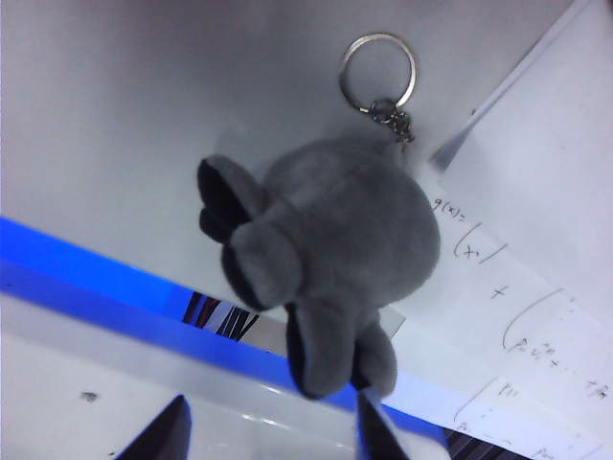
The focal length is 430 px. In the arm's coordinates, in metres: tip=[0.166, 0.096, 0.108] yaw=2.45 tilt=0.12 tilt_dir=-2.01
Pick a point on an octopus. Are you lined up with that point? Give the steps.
Octopus: at (330, 248)
Where the gripper would land: (275, 373)
Offset right in the picture ≈ 0.011 m
Offset up in the picture ≈ 0.024 m
Picture right, in the arm's axes = (cos(yaw), sin(yaw)) = (cos(2.45), sin(2.45)) = (-0.770, 0.638)
Picture up, in the arm's axes = (-sin(yaw), cos(yaw)) = (-0.638, -0.770)
Move = offset right * picture right + offset up * picture up = 0.011 * (-0.770, 0.638) + 0.024 * (-0.638, -0.770) = (-0.024, -0.011) m
Goal = tip + move = (0.166, 0.096) + (-0.024, -0.011) = (0.142, 0.085) m
Length of the move = sqrt((-0.024)^2 + (-0.011)^2) = 0.026 m
Lined up (within 0.02 m)? 0.026 >= 0.02, so no
